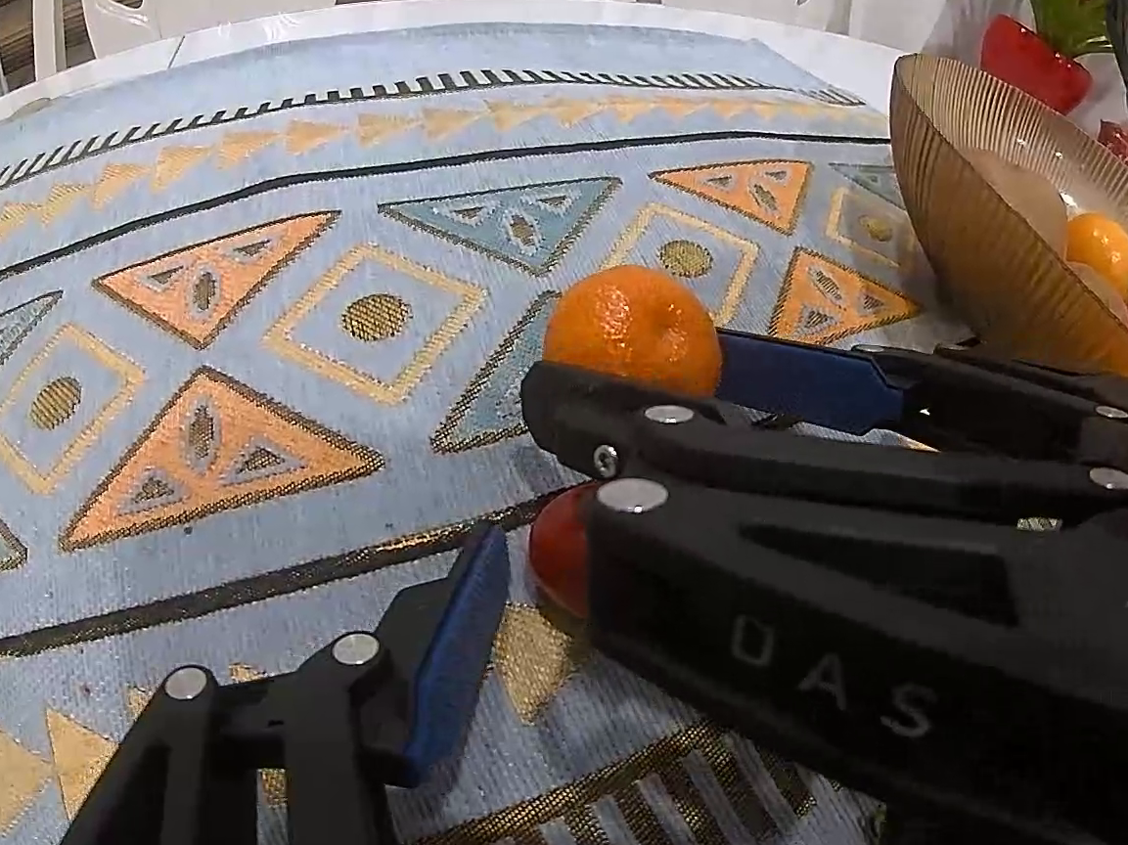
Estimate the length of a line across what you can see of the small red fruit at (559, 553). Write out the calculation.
Real size ≈ 2.3 cm
Opposite edges: (555, 606), (564, 492)
Apparent size = √((564 − 555)² + (606 − 492)²) = 114 px
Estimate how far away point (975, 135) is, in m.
0.283
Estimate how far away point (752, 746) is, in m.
0.109
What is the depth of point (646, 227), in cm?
20.3
